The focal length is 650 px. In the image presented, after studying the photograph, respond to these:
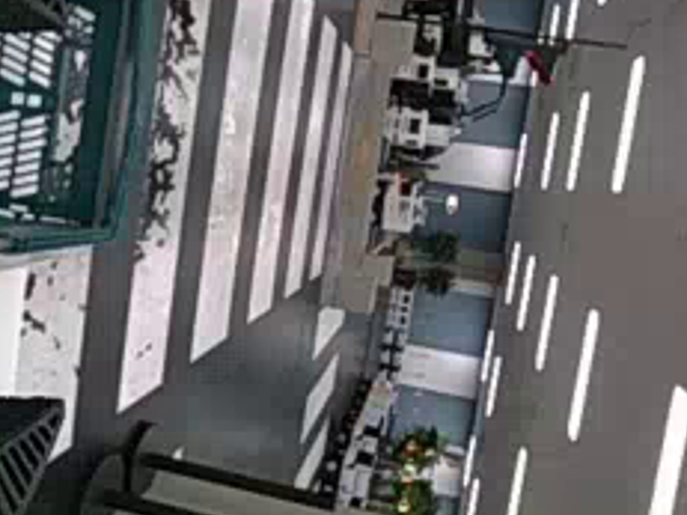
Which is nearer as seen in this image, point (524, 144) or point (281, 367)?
point (281, 367)

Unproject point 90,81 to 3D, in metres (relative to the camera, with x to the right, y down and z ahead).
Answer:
(-0.192, -0.133, 0.470)

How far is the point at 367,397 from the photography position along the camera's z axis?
40.791 ft

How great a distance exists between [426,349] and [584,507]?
892.2cm

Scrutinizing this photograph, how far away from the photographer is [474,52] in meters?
11.301

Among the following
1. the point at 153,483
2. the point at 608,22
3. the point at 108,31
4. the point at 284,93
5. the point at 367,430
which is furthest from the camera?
the point at 367,430

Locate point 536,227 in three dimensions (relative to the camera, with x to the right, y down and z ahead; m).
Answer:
(3.107, -0.498, 10.630)

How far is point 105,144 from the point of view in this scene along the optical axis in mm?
468

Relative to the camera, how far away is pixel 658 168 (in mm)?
5063

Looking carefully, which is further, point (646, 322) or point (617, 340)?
point (617, 340)

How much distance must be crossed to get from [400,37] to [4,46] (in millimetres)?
6417

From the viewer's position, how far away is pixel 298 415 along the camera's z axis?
6.606 metres

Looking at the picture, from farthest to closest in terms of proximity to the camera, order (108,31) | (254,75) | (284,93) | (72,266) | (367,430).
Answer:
(367,430) → (284,93) → (254,75) → (72,266) → (108,31)

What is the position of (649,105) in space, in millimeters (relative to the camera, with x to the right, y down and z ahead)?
(2591, -1297, 5536)

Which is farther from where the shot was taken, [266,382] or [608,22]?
[608,22]

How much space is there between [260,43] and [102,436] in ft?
7.120

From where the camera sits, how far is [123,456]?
106.04 inches

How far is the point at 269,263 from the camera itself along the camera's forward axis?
4.478m

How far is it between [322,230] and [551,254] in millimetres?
4025

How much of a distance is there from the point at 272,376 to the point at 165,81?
3.134m

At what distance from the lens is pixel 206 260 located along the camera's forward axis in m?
3.249

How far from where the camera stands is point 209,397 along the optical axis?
12.162ft

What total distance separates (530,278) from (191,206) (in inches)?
320.84
